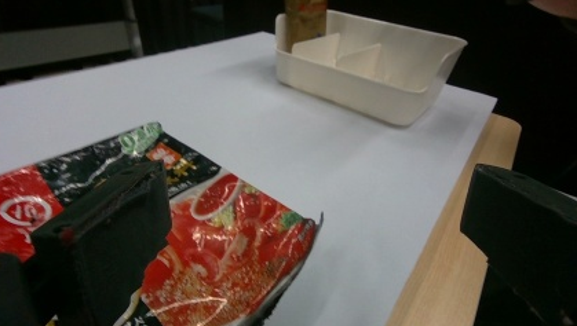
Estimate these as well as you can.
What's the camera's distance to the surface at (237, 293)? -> 155mm.
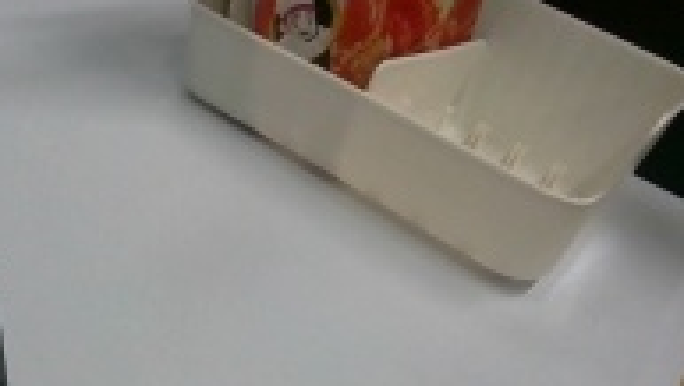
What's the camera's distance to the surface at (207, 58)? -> 388mm.
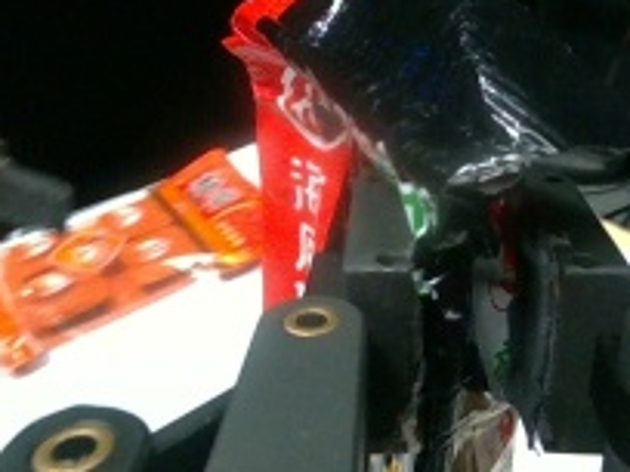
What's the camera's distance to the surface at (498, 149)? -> 73mm.
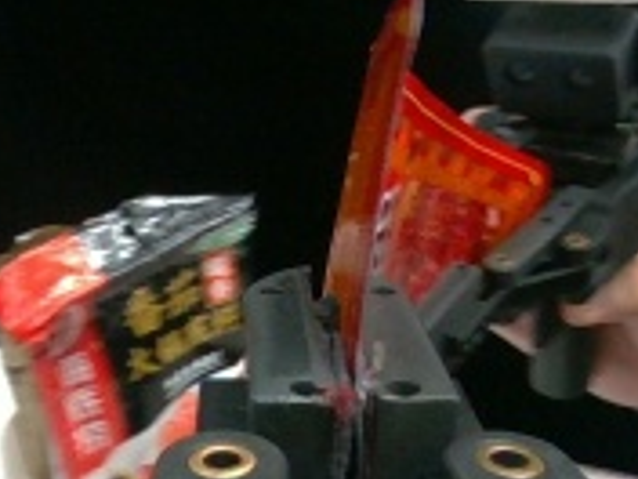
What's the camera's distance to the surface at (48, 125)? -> 1386mm.
